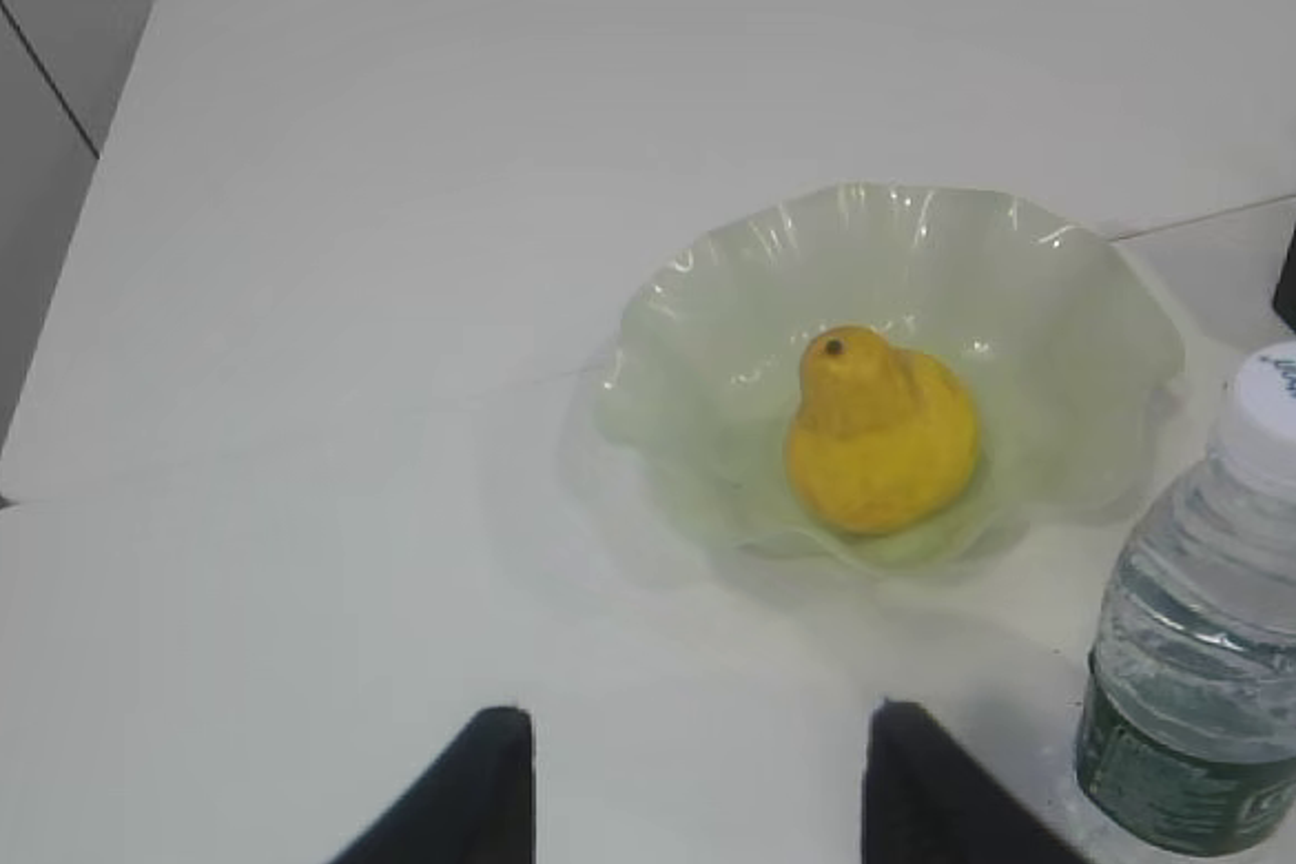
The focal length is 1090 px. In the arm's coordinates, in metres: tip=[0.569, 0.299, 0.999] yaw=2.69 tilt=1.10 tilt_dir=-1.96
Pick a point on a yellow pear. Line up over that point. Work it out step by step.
Yellow pear: at (880, 430)
Going straight down, the gripper lands: below the image
Error right in the image ≈ 0.049 m
Error up in the image ≈ 0.223 m
Image right, in the arm's axes = (cos(yaw), sin(yaw)) = (cos(2.69), sin(2.69)) = (-0.900, 0.436)
Image up, in the arm's axes = (-sin(yaw), cos(yaw)) = (-0.436, -0.900)
Move = error right × image right + error up × image up = 0.049 × (-0.900, 0.436) + 0.223 × (-0.436, -0.900) = (-0.141, -0.179) m
Target = tip + move = (0.569, 0.299) + (-0.141, -0.179) = (0.428, 0.120) m
Distance to move = √((-0.141)² + (-0.179)²) = 0.228 m
Lined up already (within 0.02 m)? 0.228 ≥ 0.02, so no
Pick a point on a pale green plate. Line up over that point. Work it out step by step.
Pale green plate: at (698, 357)
Going straight down, the gripper lands: below the image
Error right in the image ≈ -0.020 m
Error up in the image ≈ 0.312 m
Image right, in the arm's axes = (cos(yaw), sin(yaw)) = (cos(2.69), sin(2.69)) = (-0.900, 0.436)
Image up, in the arm's axes = (-sin(yaw), cos(yaw)) = (-0.436, -0.900)
Move = error right × image right + error up × image up = -0.020 × (-0.900, 0.436) + 0.312 × (-0.436, -0.900) = (-0.118, -0.290) m
Target = tip + move = (0.569, 0.299) + (-0.118, -0.290) = (0.451, 0.009) m
Distance to move = √((-0.118)² + (-0.290)²) = 0.313 m
Lined up already (within 0.02 m)? 0.313 ≥ 0.02, so no
